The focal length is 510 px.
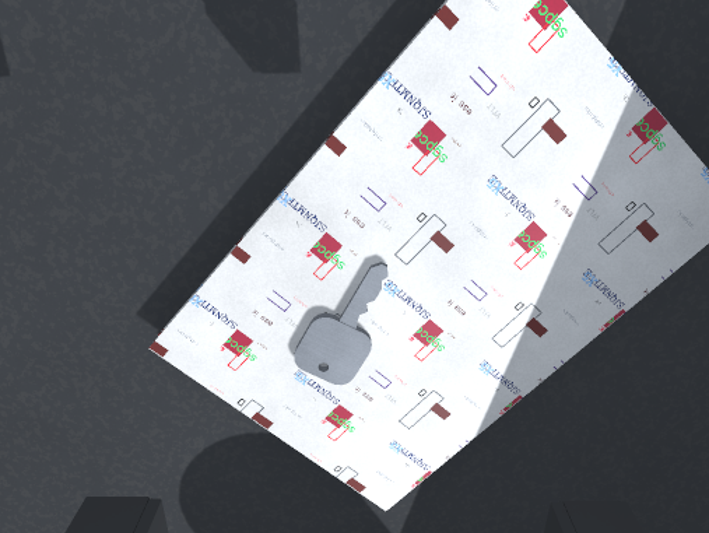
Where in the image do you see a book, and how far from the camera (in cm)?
(470, 234), 17.5 cm

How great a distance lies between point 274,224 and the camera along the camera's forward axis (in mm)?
173

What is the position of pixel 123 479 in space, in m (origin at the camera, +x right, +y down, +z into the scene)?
(-0.102, 0.094, 0.226)

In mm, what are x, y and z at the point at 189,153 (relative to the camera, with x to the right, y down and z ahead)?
(-57, -39, 175)

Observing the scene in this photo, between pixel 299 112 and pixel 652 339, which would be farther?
pixel 652 339

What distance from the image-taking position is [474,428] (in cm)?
20.5

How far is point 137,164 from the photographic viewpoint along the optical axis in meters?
0.176

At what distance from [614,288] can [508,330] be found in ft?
0.132

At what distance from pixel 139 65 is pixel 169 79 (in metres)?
0.010

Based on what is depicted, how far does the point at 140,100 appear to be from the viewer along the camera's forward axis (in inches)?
6.63

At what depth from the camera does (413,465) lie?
21.2 centimetres

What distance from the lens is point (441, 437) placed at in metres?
0.207

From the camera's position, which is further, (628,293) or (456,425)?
(456,425)

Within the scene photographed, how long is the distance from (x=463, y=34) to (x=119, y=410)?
0.635 feet

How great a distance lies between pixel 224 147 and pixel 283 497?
15.6cm

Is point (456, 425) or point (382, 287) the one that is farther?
point (456, 425)

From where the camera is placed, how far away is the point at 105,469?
0.735 feet

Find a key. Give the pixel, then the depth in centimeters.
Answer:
[340, 335], 18.5 centimeters

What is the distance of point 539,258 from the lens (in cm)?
17.9
